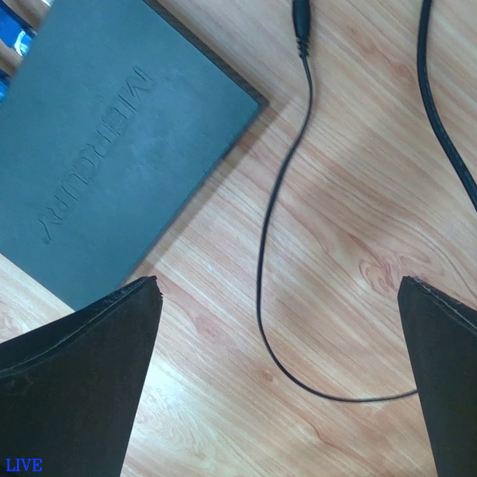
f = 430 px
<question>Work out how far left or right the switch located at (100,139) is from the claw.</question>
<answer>Left: 8.6 cm</answer>
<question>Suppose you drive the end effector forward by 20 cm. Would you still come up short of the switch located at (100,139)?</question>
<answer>No</answer>
